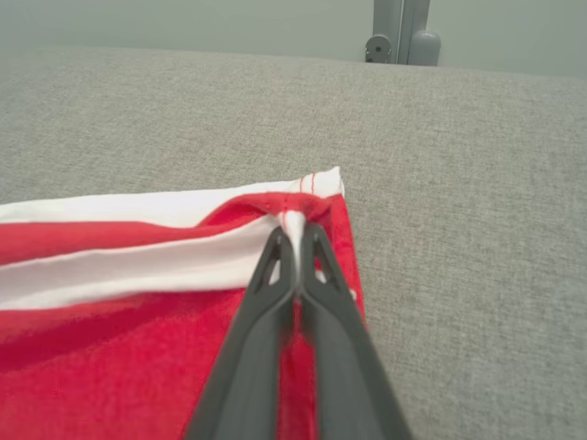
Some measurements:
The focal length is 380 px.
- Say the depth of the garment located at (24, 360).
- Approximately 12.3 cm.
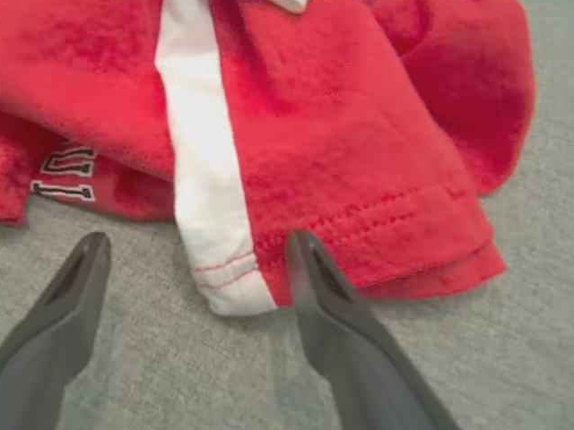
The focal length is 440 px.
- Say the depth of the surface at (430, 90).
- Approximately 15.0 cm.
